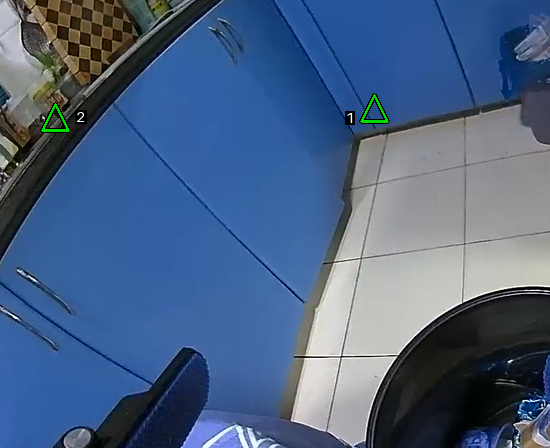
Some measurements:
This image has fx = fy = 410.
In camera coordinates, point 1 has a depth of 54 in.
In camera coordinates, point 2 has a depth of 33 in.
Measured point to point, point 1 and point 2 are 40 in apart.
